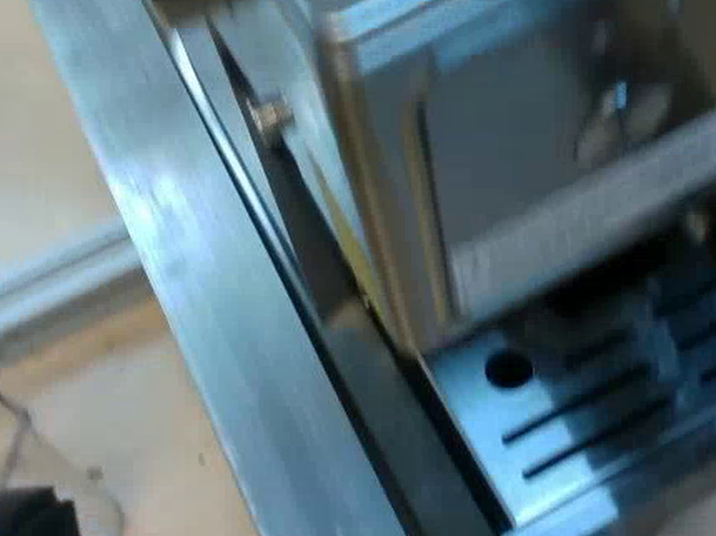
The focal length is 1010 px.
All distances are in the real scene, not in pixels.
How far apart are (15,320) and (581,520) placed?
10.75 inches

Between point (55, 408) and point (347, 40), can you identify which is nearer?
point (347, 40)

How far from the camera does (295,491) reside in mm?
391

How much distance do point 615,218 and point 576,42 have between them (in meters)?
0.06

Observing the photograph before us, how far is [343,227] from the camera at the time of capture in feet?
0.68

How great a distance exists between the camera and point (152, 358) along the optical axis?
489 millimetres

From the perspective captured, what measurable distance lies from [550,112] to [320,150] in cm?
4.5

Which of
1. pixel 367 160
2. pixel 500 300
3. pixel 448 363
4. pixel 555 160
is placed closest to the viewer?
pixel 367 160

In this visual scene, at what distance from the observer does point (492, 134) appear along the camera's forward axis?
6.41 inches

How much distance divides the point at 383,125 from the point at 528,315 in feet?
0.87

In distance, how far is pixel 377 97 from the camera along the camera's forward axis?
0.471 ft

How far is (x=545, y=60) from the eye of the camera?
0.15m

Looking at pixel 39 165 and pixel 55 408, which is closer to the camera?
pixel 55 408

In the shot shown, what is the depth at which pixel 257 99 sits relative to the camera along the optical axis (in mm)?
246

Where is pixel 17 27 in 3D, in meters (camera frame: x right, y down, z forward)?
(-0.191, -0.135, 0.600)

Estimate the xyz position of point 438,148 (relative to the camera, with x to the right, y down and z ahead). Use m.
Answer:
(0.013, -0.019, 0.159)

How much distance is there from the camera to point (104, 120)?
49.2 cm

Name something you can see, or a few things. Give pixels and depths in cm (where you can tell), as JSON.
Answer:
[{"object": "clear measuring glass", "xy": [37, 455]}, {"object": "steel espresso machine", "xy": [551, 145], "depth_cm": 17.4}, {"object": "metal rail", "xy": [203, 312], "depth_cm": 43.5}]
